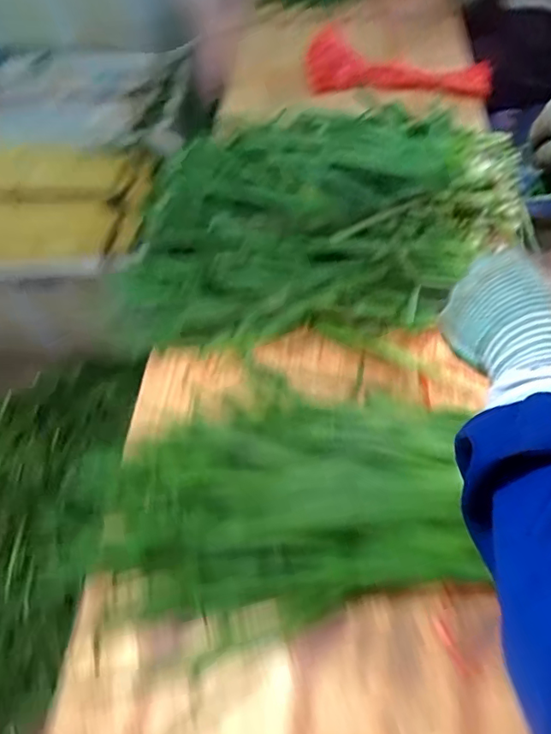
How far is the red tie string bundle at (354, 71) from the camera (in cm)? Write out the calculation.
Edges: (303, 60), (490, 65)
Physical span: about 32.7 cm
Span in pixels = sqrt((490 - 303)^2 + (65 - 60)^2) = 187 px
Focal length: about 560 px
Depth = focal length * physical span / span in pixels = 560 * 32.7 / 187 = 97.9 cm
